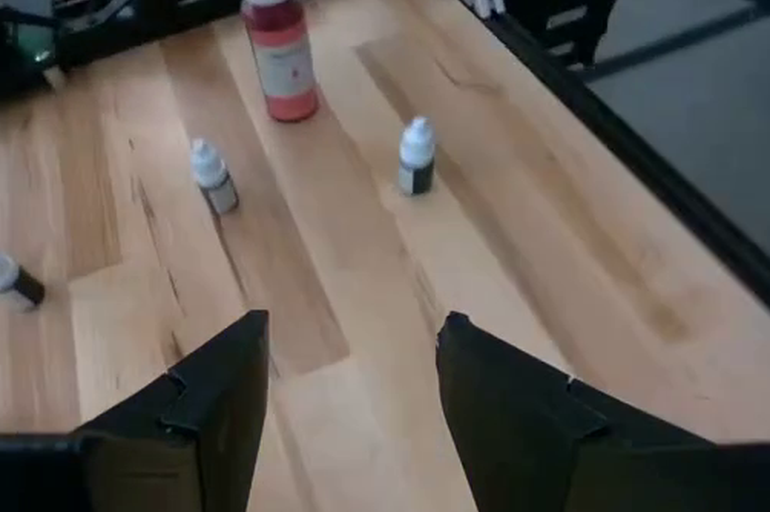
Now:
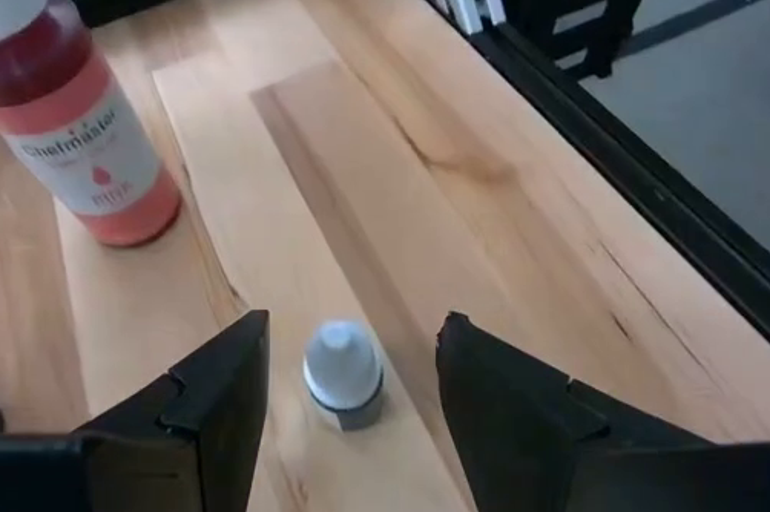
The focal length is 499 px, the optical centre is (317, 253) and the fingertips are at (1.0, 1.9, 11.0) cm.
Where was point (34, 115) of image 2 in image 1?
[275, 38]
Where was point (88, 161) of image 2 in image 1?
[290, 65]
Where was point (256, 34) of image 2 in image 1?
[353, 16]
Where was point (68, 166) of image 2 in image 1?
[281, 65]
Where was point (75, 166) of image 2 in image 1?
[284, 66]
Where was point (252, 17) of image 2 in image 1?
[349, 6]
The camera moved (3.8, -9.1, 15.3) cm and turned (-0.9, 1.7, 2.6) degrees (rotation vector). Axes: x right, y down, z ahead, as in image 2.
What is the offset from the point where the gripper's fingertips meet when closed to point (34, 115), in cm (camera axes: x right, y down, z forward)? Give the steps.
In image 1: (275, 38)
Lens distortion: small
Corrected for the turn = (275, 38) rotated by (0.9, -1.7, -2.6) degrees = (250, 30)
Disparity in x = 250 − 34 = 216 px
Pixels from centre = 250 − 317 = -67 px
Depth = (focal length × move right − pixels from centre × move ahead) ÷ disparity = (499 × 3.8 − (-67) × 15.3) ÷ 216 = (1896.2 − (-1025.1)) ÷ 216 = 2921.3 ÷ 216 = 13.5 cm
Right of the camera = (x − centre x) × depth ÷ focal length = (34 − 317) × 13.5 ÷ 499 = -7.7 cm
Down from the camera = (y − centre y) × depth ÷ focal length = (115 − 253) × 13.5 ÷ 499 = -3.7 cm
From the fingertips = (right, down, depth) − fingertips = (-7.7, -3.7, 13.5) − (1.0, 1.9, 11.0) = (-8.7, -5.6, 2.5) cm
Would closing now pinch that exact spot? no
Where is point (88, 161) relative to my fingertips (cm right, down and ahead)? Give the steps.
In image 1: (290, 65)
Lens distortion: small
Corrected for the turn = (290, 65) rotated by (0.9, -1.7, -2.6) degrees = (266, 57)
Disparity in x = 266 − 88 = 178 px
Pixels from centre = 266 − 317 = -51 px
Depth = (focal length × move right − pixels from centre × move ahead) ÷ disparity = (499 × 3.8 − (-51) × 15.3) ÷ 178 = (1896.2 − (-780.3)) ÷ 178 = 2676.5 ÷ 178 = 15.0 cm
Right of the camera = (x − centre x) × depth ÷ focal length = (88 − 317) × 15.0 ÷ 499 = -6.9 cm
Down from the camera = (y − centre y) × depth ÷ focal length = (161 − 253) × 15.0 ÷ 499 = -2.8 cm
From the fingertips = (right, down, depth) − fingertips = (-6.9, -2.8, 15.0) − (1.0, 1.9, 11.0) = (-7.9, -4.7, 4.0) cm
Would closing now pinch that exact spot? no
